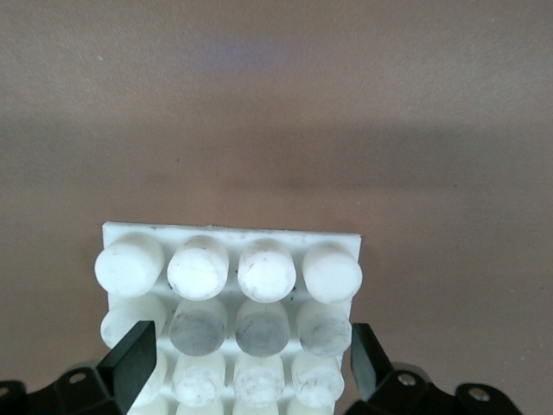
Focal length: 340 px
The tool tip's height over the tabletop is 0.7 inches.
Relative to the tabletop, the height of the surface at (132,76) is 0.0 inches.
